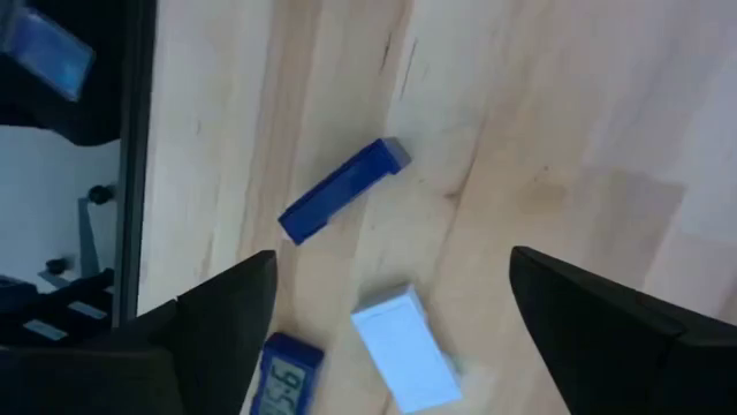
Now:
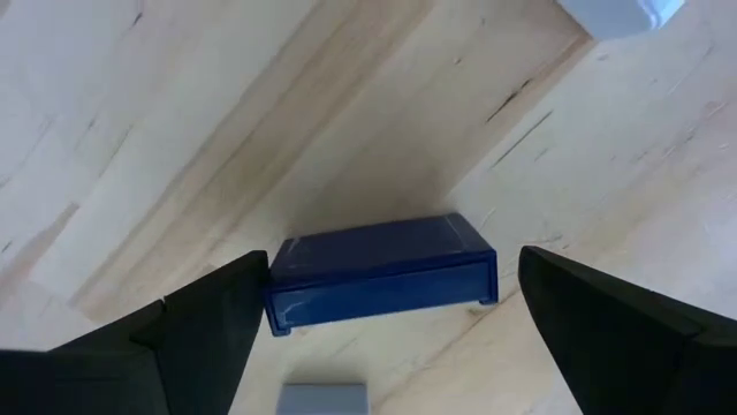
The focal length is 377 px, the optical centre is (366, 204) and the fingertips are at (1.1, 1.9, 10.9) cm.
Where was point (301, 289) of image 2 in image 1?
[295, 210]
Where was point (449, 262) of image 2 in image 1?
[362, 155]
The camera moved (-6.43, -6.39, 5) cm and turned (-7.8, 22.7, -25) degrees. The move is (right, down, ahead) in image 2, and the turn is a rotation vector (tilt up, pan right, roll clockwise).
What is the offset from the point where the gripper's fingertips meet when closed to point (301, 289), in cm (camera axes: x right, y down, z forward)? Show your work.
In image 1: (295, 210)
Lens distortion: small
Without the rotation = (295, 210) rotated by (7.8, -22.7, 25) degrees = (138, 83)
Disparity in y = 83 − 289 = -206 px
Pixels from centre = 83 − 204 = -121 px
Depth = (focal length × move down − pixels from centre × move ahead) / disparity = (377 × (-6.39) − (-121) × 5) / (-206) = (-2409.03 − (-605)) / (-206) = -1804.03 / (-206) = 8.8 cm
Right of the camera = (x − centre x) × depth / focal length = (301 − 366) × 8.8 / 377 = -1.5 cm
Down from the camera = (y − centre y) × depth / focal length = (289 − 204) × 8.8 / 377 = 2.0 cm
Offset = (right, down, depth) − fingertips = (-1.5, 2.0, 8.8) − (1.1, 1.9, 10.9) = (-2.6, 0.1, -2.1) cm
Between the fingers? maybe
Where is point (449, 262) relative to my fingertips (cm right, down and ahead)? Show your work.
In image 1: (362, 155)
Lens distortion: small
Without the rotation = (362, 155) rotated by (7.8, -22.7, 25) degrees = (243, 65)
Disparity in x = 243 − 449 = -206 px
Pixels from centre = 243 − 366 = -123 px
Depth = (focal length × move right − pixels from centre × move ahead) / disparity = (377 × (-6.43) − (-123) × 5) / (-206) = (-2424.11 − (-615)) / (-206) = -1809.11 / (-206) = 8.8 cm
Right of the camera = (x − centre x) × depth / focal length = (449 − 366) × 8.8 / 377 = 1.9 cm
Down from the camera = (y − centre y) × depth / focal length = (262 − 204) × 8.8 / 377 = 1.4 cm
Offset = (right, down, depth) − fingertips = (1.9, 1.4, 8.8) − (1.1, 1.9, 10.9) = (0.8, -0.5, -2.1) cm
Between the fingers? maybe
